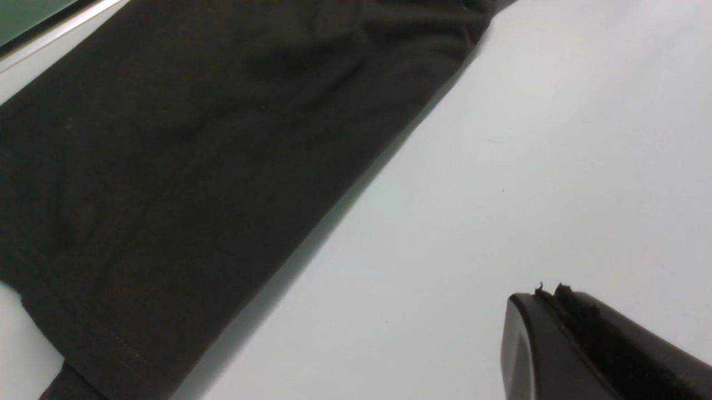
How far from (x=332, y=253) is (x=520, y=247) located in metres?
0.116

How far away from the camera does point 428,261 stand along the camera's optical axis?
1.001 ft

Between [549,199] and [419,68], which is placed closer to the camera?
[549,199]

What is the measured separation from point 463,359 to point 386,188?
115 mm

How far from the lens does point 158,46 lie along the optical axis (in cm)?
37.0

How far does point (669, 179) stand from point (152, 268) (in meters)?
0.332

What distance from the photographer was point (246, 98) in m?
0.356

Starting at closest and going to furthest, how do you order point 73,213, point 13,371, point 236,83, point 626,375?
point 626,375, point 13,371, point 73,213, point 236,83

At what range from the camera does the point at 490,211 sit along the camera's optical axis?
0.319 metres

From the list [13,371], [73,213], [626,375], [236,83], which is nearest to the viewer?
[626,375]

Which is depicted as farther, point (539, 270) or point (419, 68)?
point (419, 68)

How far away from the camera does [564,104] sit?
35.5 centimetres

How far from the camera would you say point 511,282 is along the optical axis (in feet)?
0.984

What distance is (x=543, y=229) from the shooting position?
31.4cm

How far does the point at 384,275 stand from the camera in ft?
0.988

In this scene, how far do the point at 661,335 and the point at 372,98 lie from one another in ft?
0.762

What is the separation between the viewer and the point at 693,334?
0.286m

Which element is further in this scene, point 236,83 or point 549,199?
point 236,83

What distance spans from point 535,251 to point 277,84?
0.688ft

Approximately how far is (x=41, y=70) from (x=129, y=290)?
192 mm

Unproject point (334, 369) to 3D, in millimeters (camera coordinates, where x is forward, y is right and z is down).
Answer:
(278, -13, 90)

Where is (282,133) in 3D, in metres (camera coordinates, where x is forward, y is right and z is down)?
(0.344, -0.052, -0.050)

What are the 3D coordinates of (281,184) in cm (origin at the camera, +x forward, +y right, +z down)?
(32.7, -5.0, -1.4)
